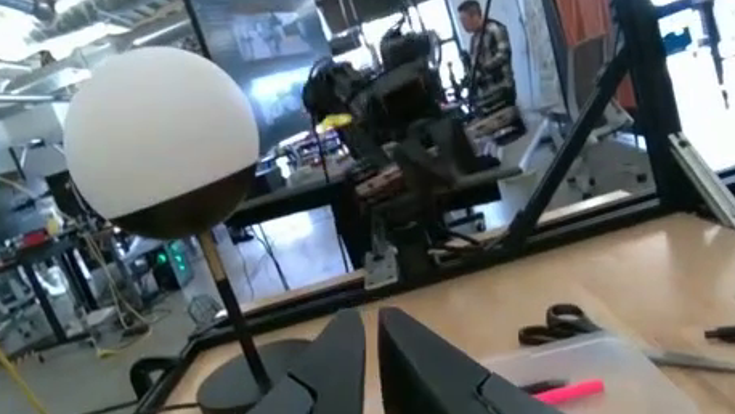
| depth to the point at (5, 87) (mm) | 4808 |
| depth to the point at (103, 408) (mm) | 2884 |
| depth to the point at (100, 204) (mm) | 483 |
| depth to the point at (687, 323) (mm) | 485 |
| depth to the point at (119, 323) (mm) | 4285 |
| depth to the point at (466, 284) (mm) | 730 |
